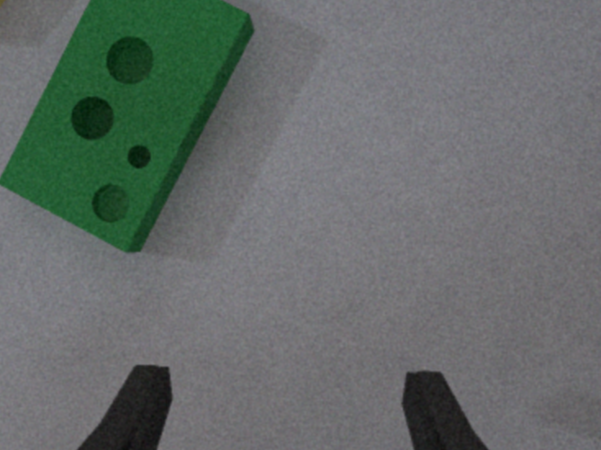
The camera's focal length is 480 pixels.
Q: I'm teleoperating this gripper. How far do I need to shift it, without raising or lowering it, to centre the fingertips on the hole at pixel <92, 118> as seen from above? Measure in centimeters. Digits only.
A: 10.7
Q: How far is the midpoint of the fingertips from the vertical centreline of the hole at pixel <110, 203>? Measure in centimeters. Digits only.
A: 8.2
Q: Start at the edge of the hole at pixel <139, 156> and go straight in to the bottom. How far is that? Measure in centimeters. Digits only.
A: 0.9
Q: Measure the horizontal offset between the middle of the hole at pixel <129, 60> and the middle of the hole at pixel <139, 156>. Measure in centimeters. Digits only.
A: 3.4
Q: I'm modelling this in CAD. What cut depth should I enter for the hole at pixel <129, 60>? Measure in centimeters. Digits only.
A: 0.8
